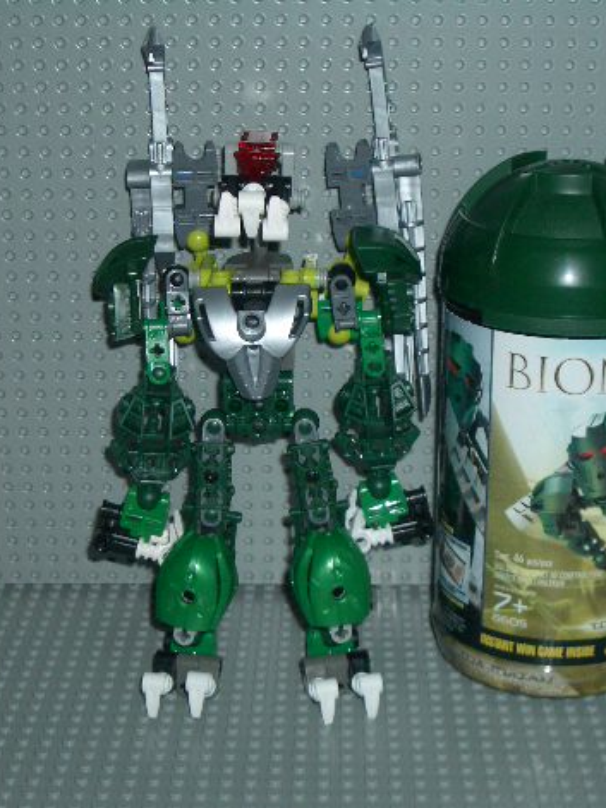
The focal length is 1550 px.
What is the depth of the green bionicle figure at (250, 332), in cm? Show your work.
Edge pixels: (154, 30), (154, 718)
Real size ≈ 23.8 cm
Size in the image = 718 − 30 = 688 px
Depth = focal length × real size / size in the image = 1550 × 23.8 / 688 = 53.6 cm
